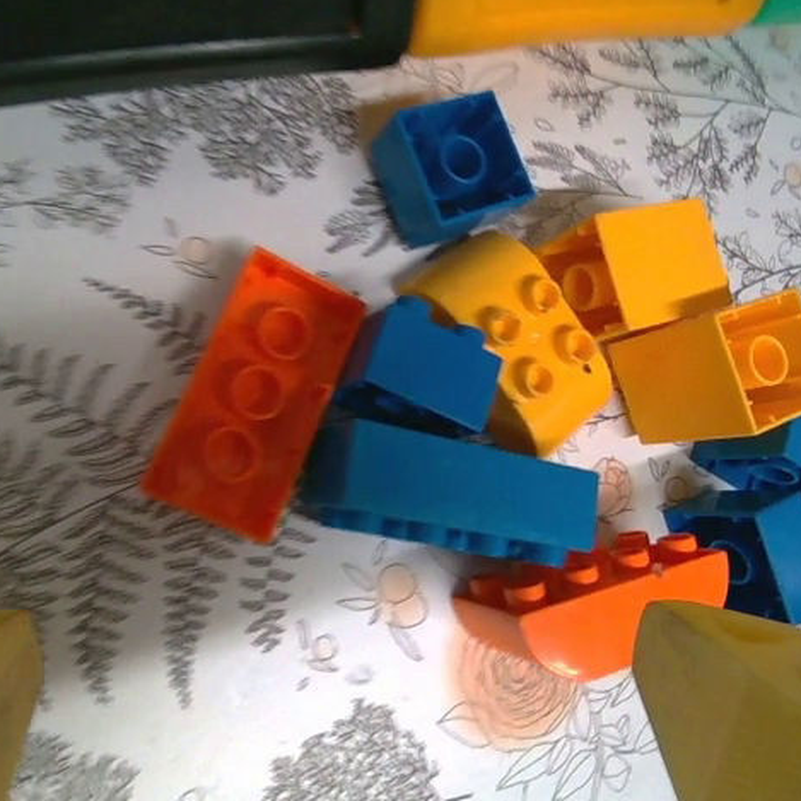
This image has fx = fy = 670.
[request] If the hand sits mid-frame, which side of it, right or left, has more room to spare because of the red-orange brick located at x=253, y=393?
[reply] right
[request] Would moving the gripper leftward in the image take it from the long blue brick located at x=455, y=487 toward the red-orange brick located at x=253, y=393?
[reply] yes
